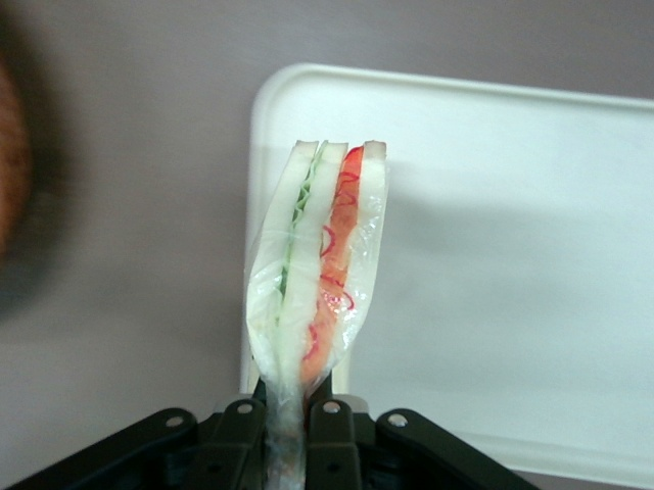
larger camera distance the spot at pixel (255, 391) or the spot at pixel (10, 185): spot at pixel (10, 185)
sandwich visible: yes
